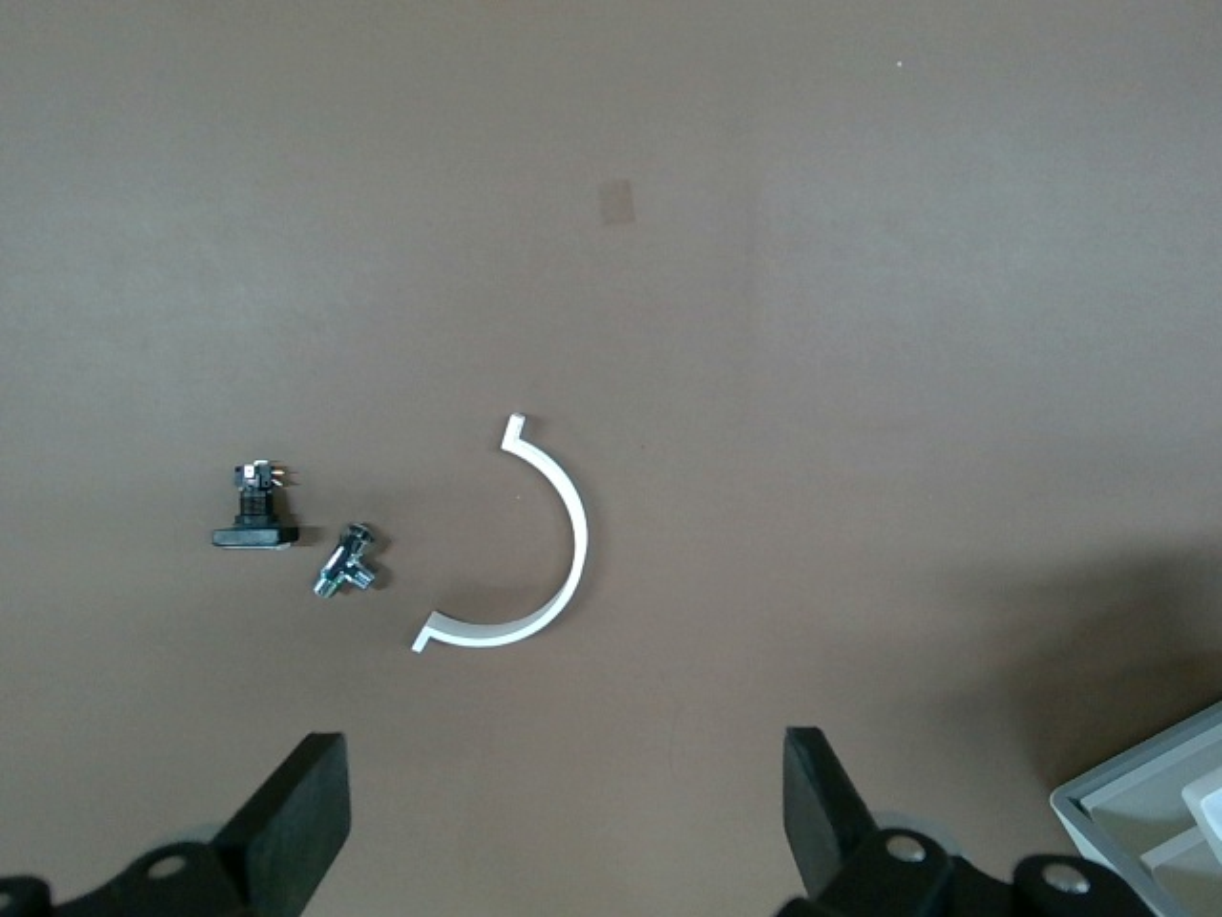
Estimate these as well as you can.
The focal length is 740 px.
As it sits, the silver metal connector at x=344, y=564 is 1.9 centimetres tall.
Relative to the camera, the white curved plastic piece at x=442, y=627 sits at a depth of 55.7 centimetres.
